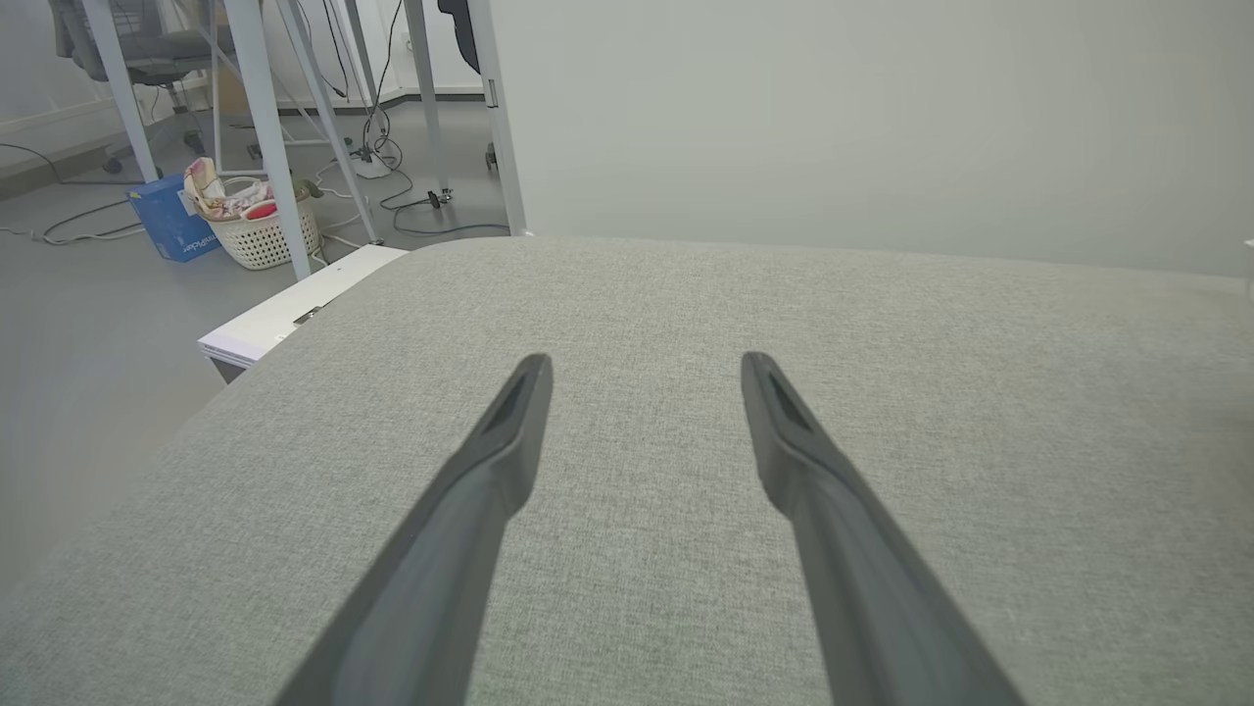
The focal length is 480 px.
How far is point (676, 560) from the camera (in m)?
0.188
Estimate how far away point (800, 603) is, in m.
0.174
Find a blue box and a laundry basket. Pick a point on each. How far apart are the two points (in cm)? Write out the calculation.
Blue box: at (167, 216), depth ~ 119.9 cm
Laundry basket: at (260, 228), depth ~ 116.3 cm
Difference across the image ~ 29.2 cm
Depth difference = 119.9 - 116.3 = 3.6 cm
Straight-line distance = sqrt(difference across the image**2 + depth difference**2) = sqrt(29.2**2 + 3.6**2) = 29.4 cm
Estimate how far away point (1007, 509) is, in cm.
19.5
